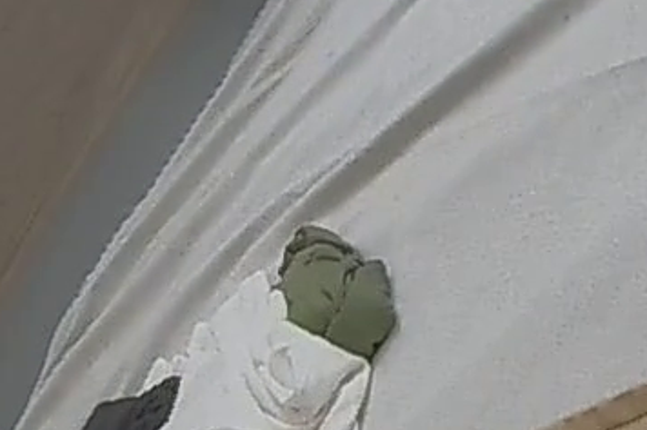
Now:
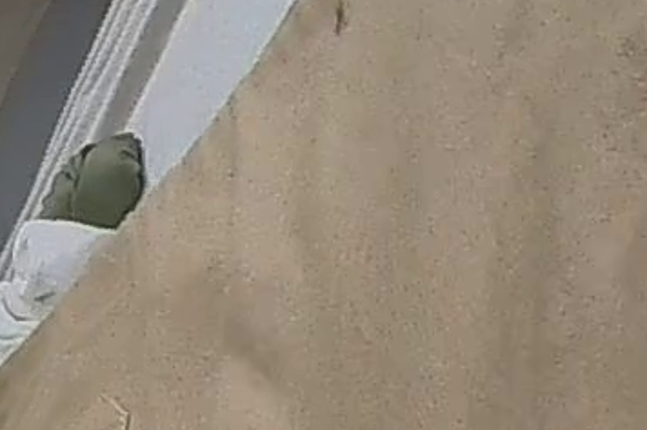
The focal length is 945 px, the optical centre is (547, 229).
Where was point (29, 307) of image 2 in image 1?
[288, 423]
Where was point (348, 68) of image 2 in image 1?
out of view
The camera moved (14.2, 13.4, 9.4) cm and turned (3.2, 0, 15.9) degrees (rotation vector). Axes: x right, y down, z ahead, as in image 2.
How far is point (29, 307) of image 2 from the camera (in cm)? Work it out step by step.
Same point in image 1: (288, 423)
Lens distortion: too large to triangulate
Depth by eye ≈ 42.9 cm
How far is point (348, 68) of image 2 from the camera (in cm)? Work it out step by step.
Same point in image 1: out of view, so can't triangulate
Depth by eye ≈ 25.1 cm
